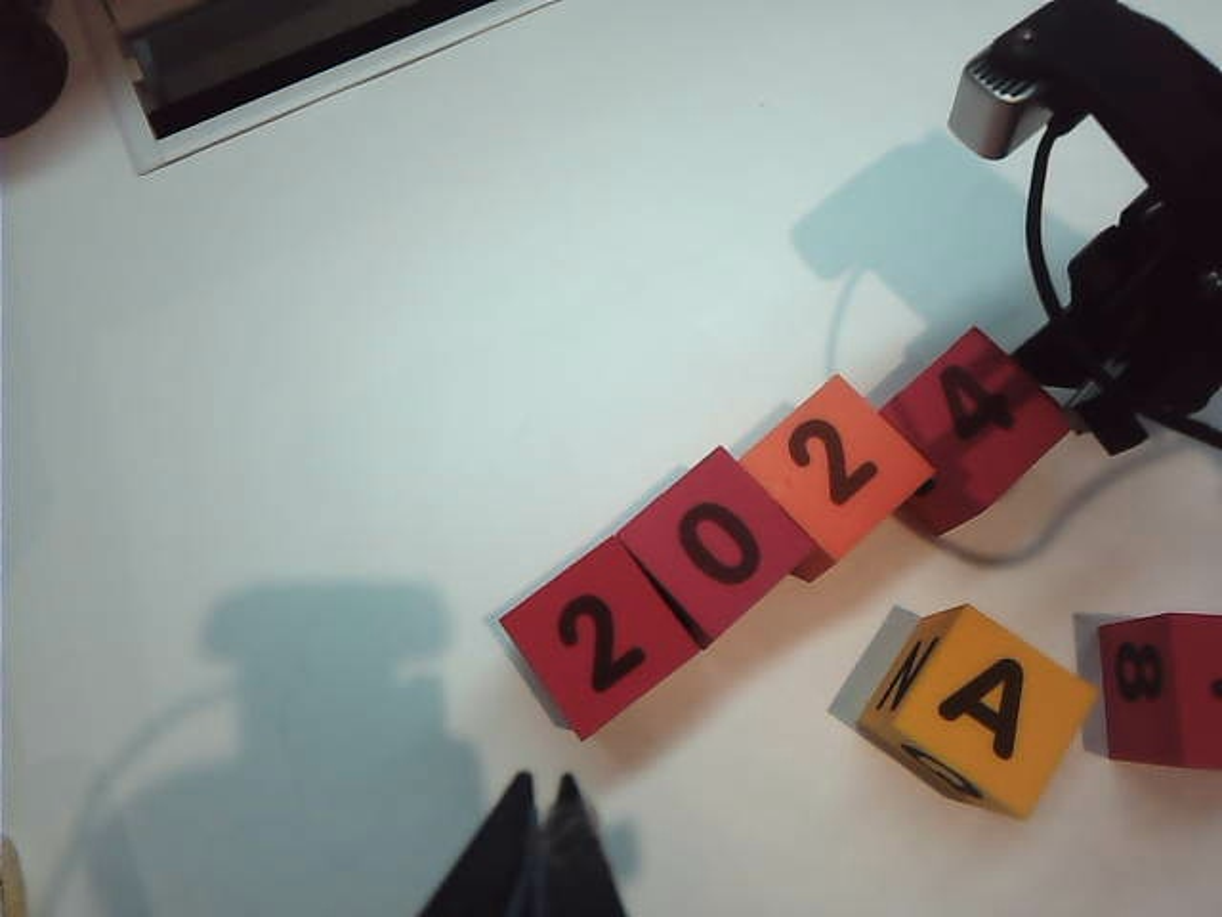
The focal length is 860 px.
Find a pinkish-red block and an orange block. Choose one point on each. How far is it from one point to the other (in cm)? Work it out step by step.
Pinkish-red block: at (974, 411), depth ≈ 31.2 cm
Orange block: at (833, 463), depth ≈ 31.2 cm
Gap in the image plane ≈ 5.4 cm
Depth gap = 31.2 - 31.2 = 0.0 cm
Straight-line distance = √(gap in the image plane² + depth gap²) = √(5.4² + 0.0²) = 5.4 cm
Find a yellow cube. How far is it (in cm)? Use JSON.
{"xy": [974, 707], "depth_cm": 28.8}
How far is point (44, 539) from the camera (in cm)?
36.4
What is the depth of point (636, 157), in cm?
40.5
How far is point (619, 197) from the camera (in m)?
0.399
